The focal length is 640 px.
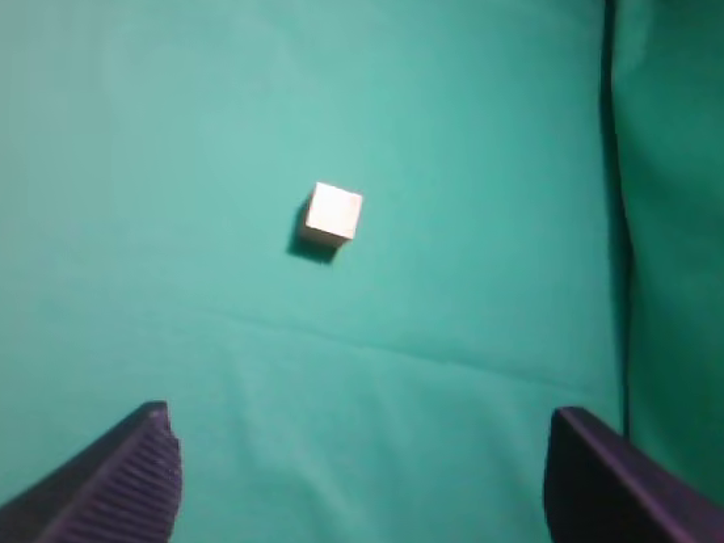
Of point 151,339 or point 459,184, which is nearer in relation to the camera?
point 151,339

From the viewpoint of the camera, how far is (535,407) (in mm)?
441

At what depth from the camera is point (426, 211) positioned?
0.449 metres

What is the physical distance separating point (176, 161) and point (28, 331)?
0.425ft

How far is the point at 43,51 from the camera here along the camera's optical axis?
1.293 feet

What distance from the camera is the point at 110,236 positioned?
38.2cm

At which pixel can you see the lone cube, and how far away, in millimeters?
(335,213), 399 millimeters

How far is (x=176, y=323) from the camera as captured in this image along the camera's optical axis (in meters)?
0.383

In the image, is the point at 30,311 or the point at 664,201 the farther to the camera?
the point at 664,201

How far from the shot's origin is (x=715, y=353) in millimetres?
403

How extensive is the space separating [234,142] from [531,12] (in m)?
0.273

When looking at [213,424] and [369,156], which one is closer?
[213,424]

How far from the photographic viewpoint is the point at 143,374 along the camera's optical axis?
1.217 ft

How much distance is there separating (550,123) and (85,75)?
332 millimetres

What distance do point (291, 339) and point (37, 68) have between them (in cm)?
22.4

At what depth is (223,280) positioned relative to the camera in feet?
1.300

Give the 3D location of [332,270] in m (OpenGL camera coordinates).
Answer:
(-0.019, 0.000, -0.419)

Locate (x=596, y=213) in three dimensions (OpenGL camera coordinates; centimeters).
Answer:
(18.0, 4.5, -49.3)
